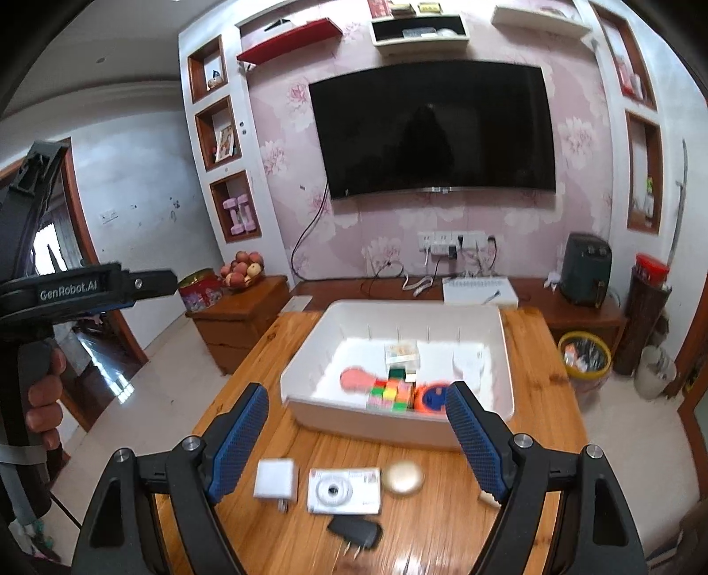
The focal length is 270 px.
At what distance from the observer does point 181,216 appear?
2135 millimetres

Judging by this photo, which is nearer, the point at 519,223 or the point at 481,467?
the point at 481,467

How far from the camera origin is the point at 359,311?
537 mm

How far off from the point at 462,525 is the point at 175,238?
283.1cm

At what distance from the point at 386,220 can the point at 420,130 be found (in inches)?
19.46

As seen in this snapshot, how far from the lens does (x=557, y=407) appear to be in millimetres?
326

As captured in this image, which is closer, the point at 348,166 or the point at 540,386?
the point at 540,386

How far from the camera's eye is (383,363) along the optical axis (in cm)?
49.5

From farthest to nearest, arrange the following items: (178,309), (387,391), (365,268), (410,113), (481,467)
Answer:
(178,309)
(365,268)
(410,113)
(387,391)
(481,467)

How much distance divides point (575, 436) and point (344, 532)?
1.117ft

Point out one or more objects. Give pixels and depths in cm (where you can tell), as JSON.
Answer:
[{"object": "small clear box", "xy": [402, 351]}, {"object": "white charger block", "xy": [275, 479], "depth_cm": 29.1}, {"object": "round gold compact", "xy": [402, 476], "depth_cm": 29.0}, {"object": "white bin", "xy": [305, 354], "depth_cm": 44.5}, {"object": "desk", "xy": [522, 354], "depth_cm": 44.2}, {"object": "colourful puzzle cube", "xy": [390, 394], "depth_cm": 36.1}]

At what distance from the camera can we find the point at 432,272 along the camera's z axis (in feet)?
4.61

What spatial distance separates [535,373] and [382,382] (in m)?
0.27

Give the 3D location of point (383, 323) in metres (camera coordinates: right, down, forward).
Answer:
(0.049, 0.022, 0.533)

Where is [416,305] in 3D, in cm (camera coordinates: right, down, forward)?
(10.7, -1.2, 49.4)

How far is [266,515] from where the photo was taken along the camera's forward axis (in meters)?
0.27

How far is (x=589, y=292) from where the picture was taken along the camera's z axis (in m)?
0.89

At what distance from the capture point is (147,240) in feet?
5.99
